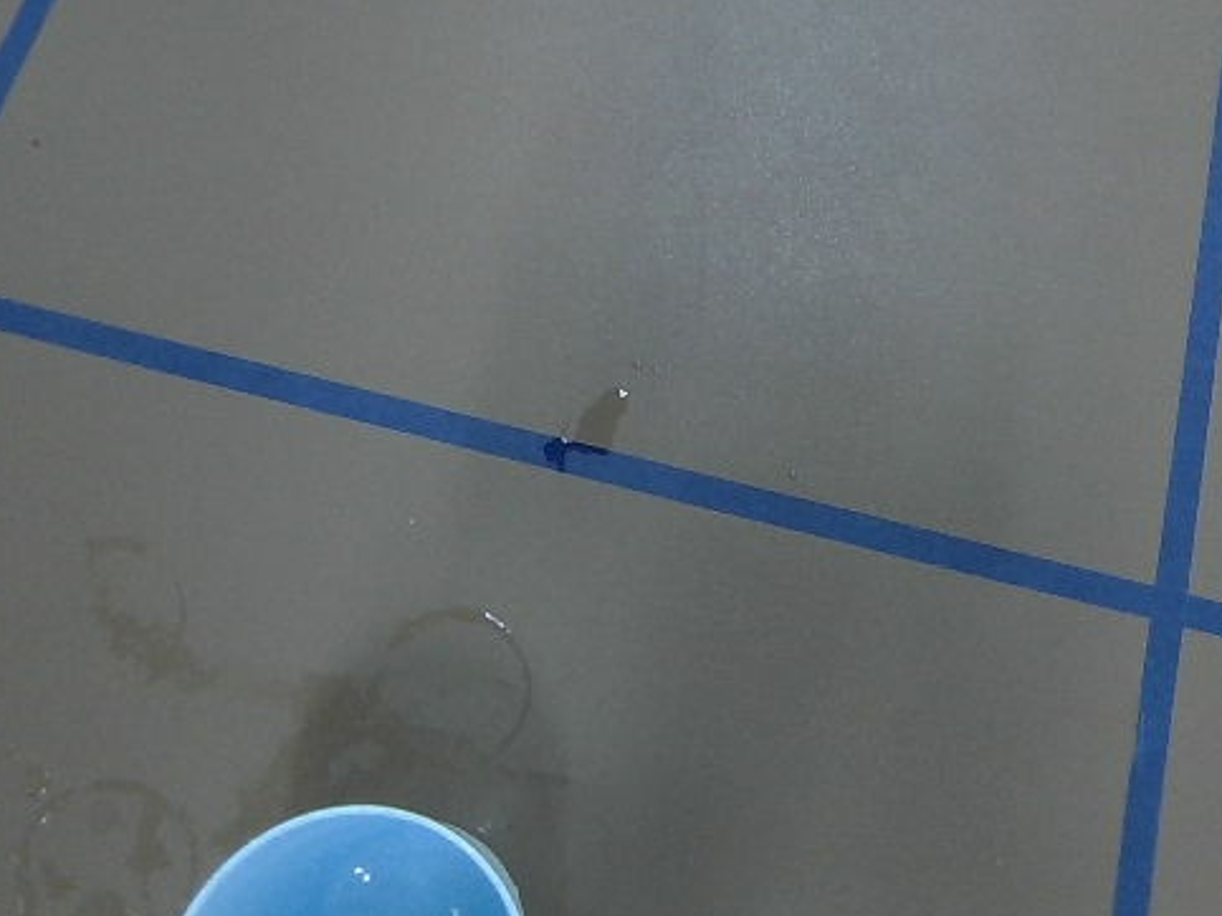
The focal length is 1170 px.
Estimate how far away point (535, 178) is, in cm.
37.5
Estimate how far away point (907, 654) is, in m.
0.339
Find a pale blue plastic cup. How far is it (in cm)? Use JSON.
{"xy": [347, 884], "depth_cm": 30.8}
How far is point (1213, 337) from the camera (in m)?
0.371
